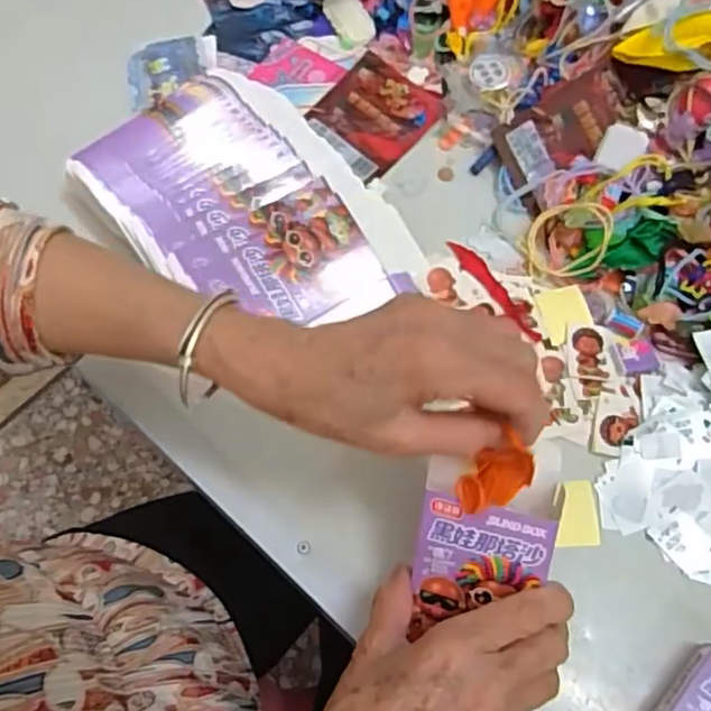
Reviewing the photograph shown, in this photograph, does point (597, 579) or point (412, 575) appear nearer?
point (412, 575)

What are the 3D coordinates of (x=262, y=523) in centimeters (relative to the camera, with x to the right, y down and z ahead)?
(-5.6, 10.4, 38.5)

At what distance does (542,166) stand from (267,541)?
1.050ft

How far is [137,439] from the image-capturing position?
1.08 m

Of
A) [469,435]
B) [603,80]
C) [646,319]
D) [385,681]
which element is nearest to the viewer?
[385,681]

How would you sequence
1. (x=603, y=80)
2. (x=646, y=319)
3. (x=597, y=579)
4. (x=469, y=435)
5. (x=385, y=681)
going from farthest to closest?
(x=603, y=80) → (x=646, y=319) → (x=597, y=579) → (x=469, y=435) → (x=385, y=681)

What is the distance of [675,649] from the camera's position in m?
0.35

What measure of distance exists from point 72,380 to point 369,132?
2.729 feet

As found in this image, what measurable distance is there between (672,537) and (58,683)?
1.094 feet

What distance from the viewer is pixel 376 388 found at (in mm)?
269

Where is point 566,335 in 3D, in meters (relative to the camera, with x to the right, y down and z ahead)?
(0.138, -0.009, 0.435)

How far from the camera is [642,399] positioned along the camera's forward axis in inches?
16.27

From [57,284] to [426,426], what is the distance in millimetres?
182

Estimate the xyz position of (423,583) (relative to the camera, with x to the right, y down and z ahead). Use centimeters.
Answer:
(3.5, 11.9, 32.3)

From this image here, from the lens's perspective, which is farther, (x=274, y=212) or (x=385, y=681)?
(x=274, y=212)

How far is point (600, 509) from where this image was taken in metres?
0.38

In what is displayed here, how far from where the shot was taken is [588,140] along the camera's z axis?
0.47m

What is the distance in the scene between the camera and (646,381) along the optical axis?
417 mm

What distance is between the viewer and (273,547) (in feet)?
1.24

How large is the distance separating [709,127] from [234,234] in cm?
31.1

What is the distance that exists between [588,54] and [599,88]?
1.44 inches

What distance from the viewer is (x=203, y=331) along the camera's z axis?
296mm

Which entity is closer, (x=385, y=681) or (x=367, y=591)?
(x=385, y=681)
